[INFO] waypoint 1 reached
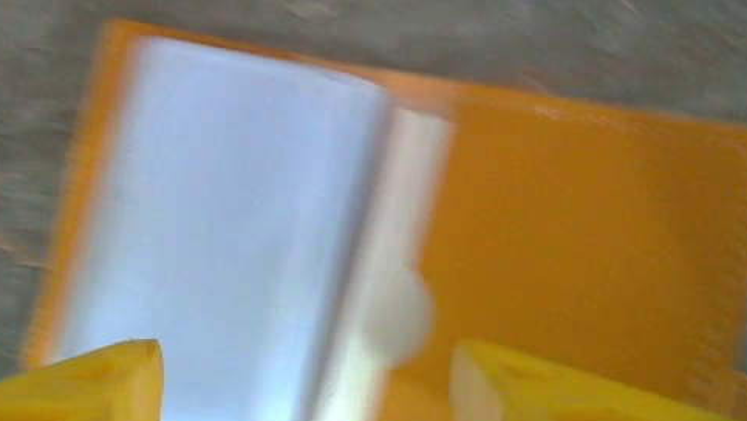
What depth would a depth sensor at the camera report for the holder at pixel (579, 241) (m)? 0.121 metres.
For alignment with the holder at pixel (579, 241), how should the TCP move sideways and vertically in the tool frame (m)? 0.054 metres to the right, then 0.002 metres up.
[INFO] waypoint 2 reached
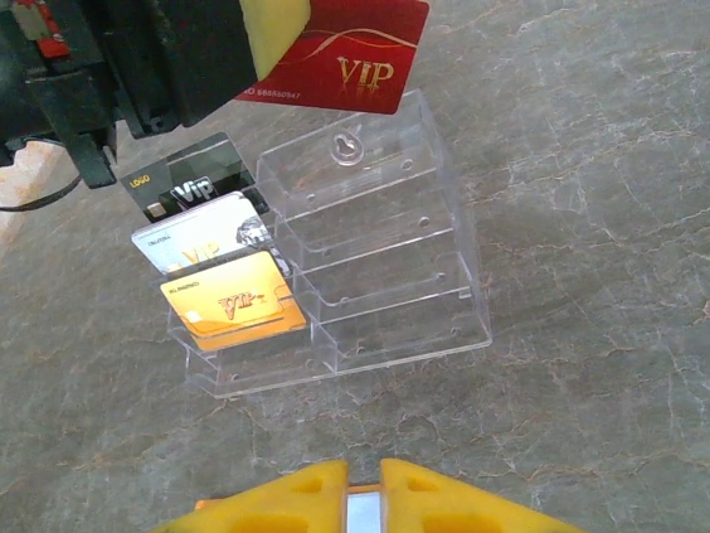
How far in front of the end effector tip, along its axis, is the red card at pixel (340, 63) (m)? 0.171 metres.
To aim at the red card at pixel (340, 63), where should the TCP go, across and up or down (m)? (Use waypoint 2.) 0.011 metres to the left, then 0.071 metres up.
